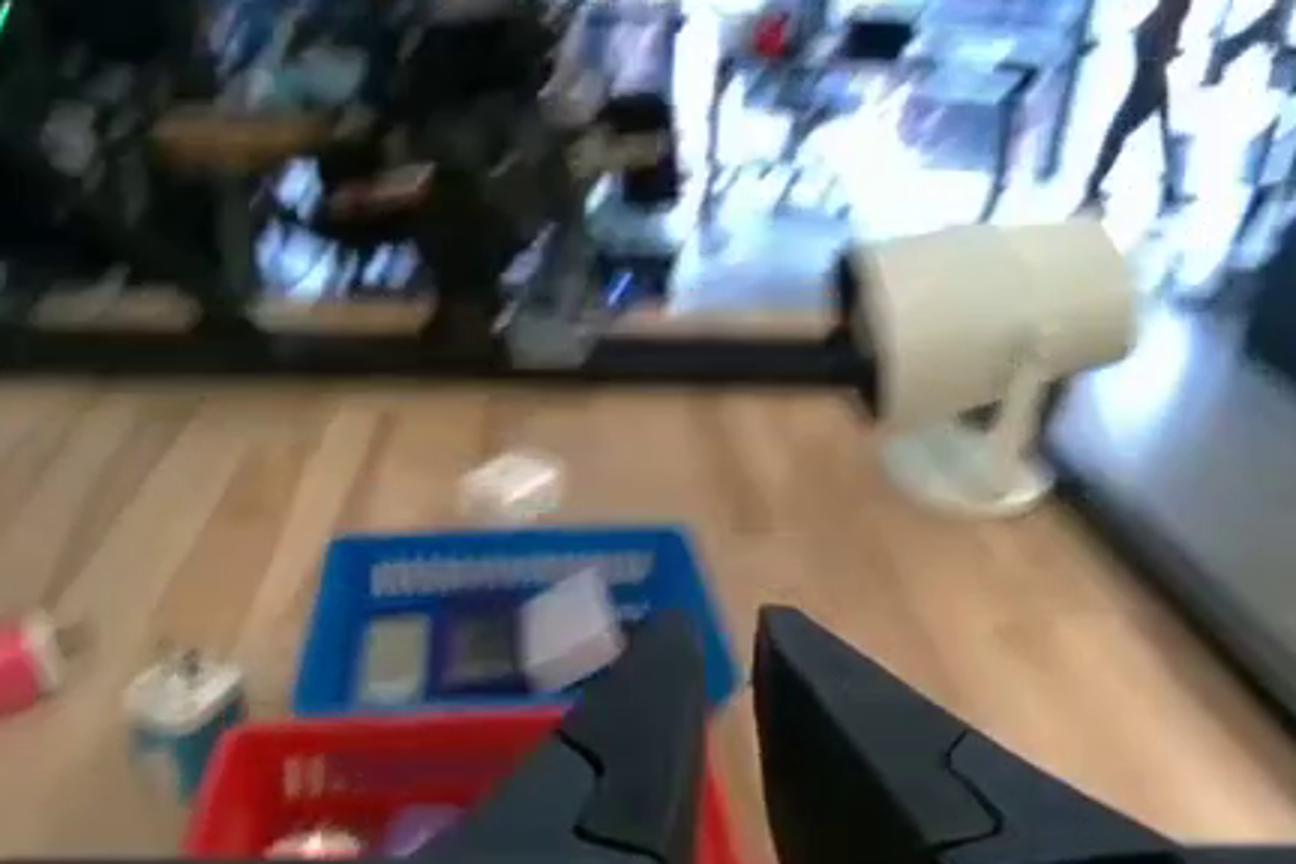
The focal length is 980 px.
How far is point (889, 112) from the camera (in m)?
3.704
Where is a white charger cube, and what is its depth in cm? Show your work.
Position in the image: (574, 634)
Edges: (522, 655), (613, 609)
Apparent span = sqrt((613 - 522)^2 + (655 - 609)^2) = 102 px
Real span: about 4.0 cm
Distance from the camera = focal length * real span / apparent span = 980 * 4.0 / 102 = 38.4 cm
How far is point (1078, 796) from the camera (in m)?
0.065
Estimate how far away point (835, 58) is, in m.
3.576
